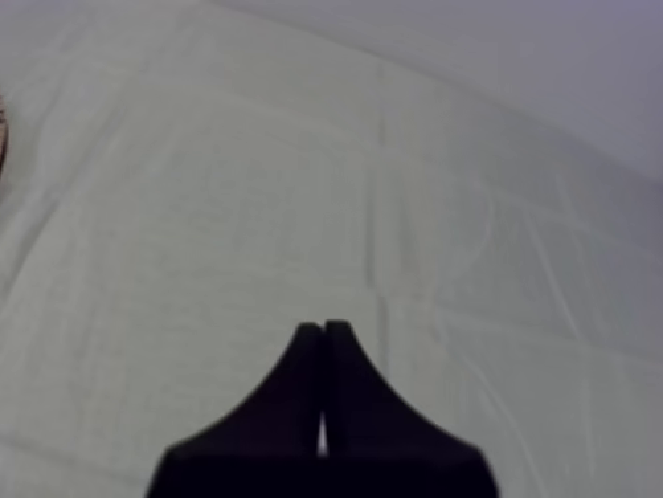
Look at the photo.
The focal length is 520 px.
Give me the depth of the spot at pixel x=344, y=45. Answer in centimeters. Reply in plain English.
In this image, the depth of the spot at pixel x=344, y=45 is roughly 59.7 cm.
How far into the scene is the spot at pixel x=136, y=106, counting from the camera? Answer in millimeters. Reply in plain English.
Relative to the camera, the spot at pixel x=136, y=106 sits at a depth of 426 mm.
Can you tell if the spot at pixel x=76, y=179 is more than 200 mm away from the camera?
yes
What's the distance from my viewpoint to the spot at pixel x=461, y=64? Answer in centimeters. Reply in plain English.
In this image, the depth of the spot at pixel x=461, y=64 is roughly 59.5 cm.
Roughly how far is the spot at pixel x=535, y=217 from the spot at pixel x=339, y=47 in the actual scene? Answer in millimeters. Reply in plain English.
Between the spot at pixel x=535, y=217 and the spot at pixel x=339, y=47, the distance is 309 mm.
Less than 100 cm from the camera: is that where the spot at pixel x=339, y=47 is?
yes
